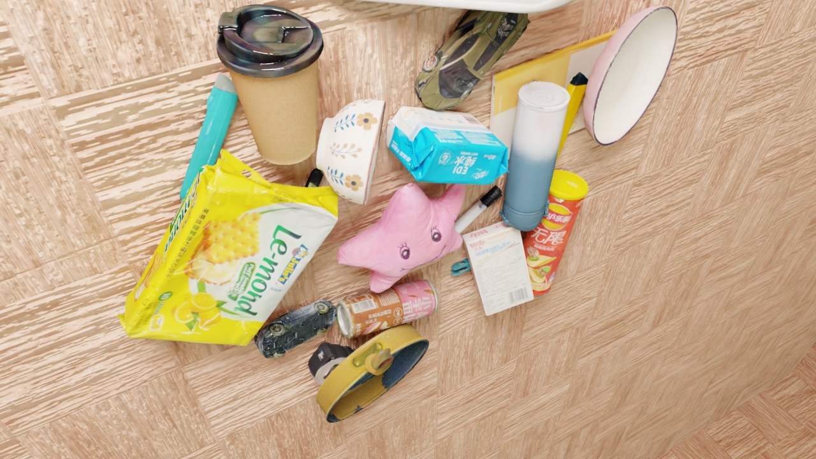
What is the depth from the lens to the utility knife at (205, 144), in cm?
59.0
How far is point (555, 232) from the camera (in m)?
0.91
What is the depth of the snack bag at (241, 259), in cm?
64.7
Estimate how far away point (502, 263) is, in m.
0.91
